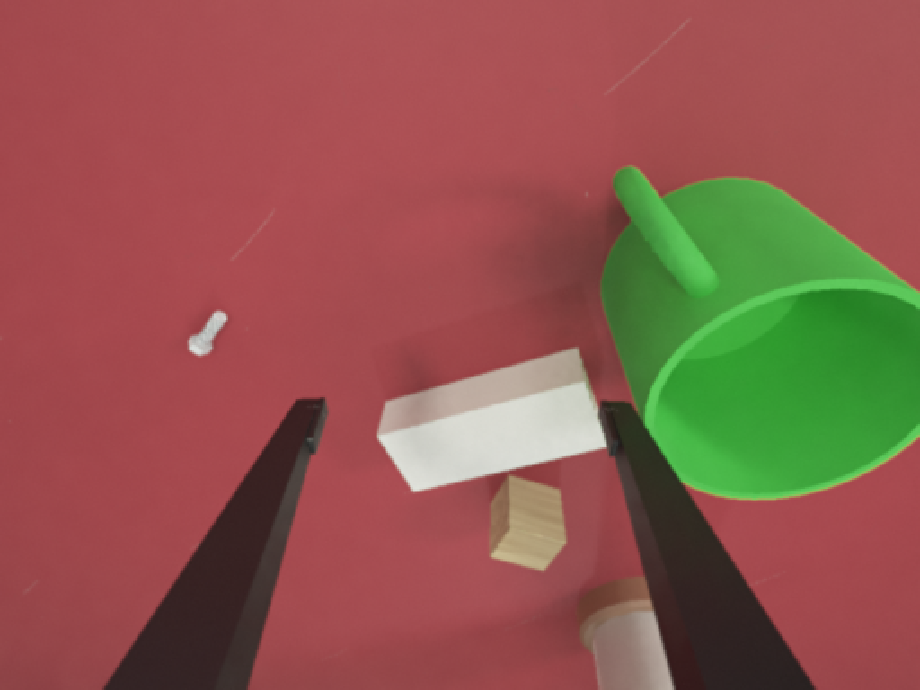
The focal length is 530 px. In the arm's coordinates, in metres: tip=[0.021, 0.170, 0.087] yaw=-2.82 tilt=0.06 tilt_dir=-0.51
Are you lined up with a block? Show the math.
Block: pixel (493, 421)
Going straight down, the gripper lands at: (472, 263)
Error right in the picture ≈ 0.012 m
Error up in the picture ≈ -0.071 m
Picture right, in the arm's axes = (cos(yaw), sin(yaw)) = (cos(-2.82), sin(-2.82)) = (-0.949, -0.316)
Picture up, in the arm's axes = (-sin(yaw), cos(yaw)) = (0.316, -0.949)
Move = error right × picture right + error up × picture up = 0.012 × (-0.949, -0.316) + (-0.071) × (0.316, -0.949) = (-0.034, 0.064) m
New position = tip + move = (0.021, 0.170) + (-0.034, 0.064) = (-0.013, 0.234) m
Distance to move = √((-0.034)² + 0.064²) = 0.072 m
Lined up (within 0.02 m)? 0.072 ≥ 0.02, so no
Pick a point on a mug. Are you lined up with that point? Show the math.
Mug: pixel (771, 363)
Going straight down, the gripper lands at: (472, 263)
Error right in the picture ≈ 0.135 m
Error up in the picture ≈ -0.034 m
Picture right, in the arm's axes = (cos(yaw), sin(yaw)) = (cos(-2.82), sin(-2.82)) = (-0.949, -0.316)
Picture up, in the arm's axes = (-sin(yaw), cos(yaw)) = (0.316, -0.949)
Move = error right × picture right + error up × picture up = 0.135 × (-0.949, -0.316) + (-0.034) × (0.316, -0.949) = (-0.139, -0.010) m
New position = tip + move = (0.021, 0.170) + (-0.139, -0.010) = (-0.118, 0.160) m
Distance to move = √((-0.139)² + (-0.010)²) = 0.139 m
Lined up (within 0.02 m)? 0.139 ≥ 0.02, so no
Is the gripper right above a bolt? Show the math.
Bolt: pixel (207, 335)
Going straight down, the gripper lands at: (472, 263)
Error right in the picture ≈ -0.132 m
Error up in the picture ≈ -0.040 m
Picture right, in the arm's axes = (cos(yaw), sin(yaw)) = (cos(-2.82), sin(-2.82)) = (-0.949, -0.316)
Picture up, in the arm's axes = (-sin(yaw), cos(yaw)) = (0.316, -0.949)
Move = error right × picture right + error up × picture up = -0.132 × (-0.949, -0.316) + (-0.040) × (0.316, -0.949) = (0.113, 0.080) m
New position = tip + move = (0.021, 0.170) + (0.113, 0.080) = (0.134, 0.250) m
Distance to move = √(0.113² + 0.080²) = 0.138 m
Lined up (within 0.02 m)? 0.138 ≥ 0.02, so no
